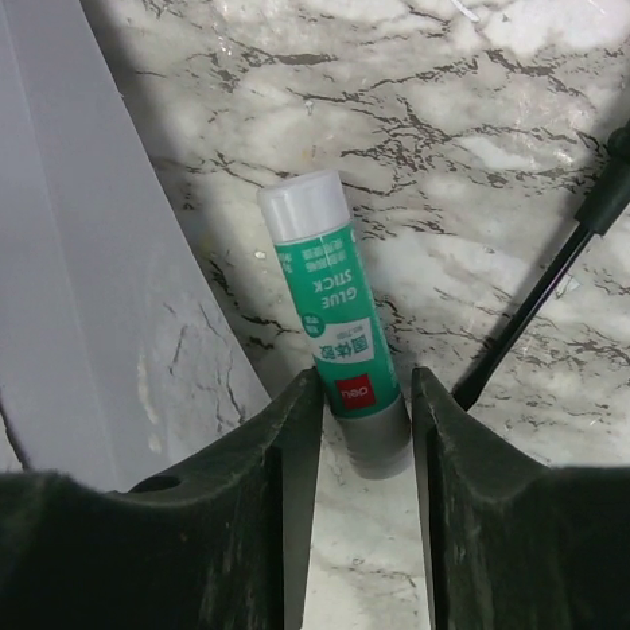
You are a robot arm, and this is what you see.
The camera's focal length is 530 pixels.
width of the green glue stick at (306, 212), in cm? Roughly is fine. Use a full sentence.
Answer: Measured across, the green glue stick at (306, 212) comes to 2 cm.
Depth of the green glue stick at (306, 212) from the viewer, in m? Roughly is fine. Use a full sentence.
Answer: Relative to the camera, the green glue stick at (306, 212) sits at a depth of 0.12 m.
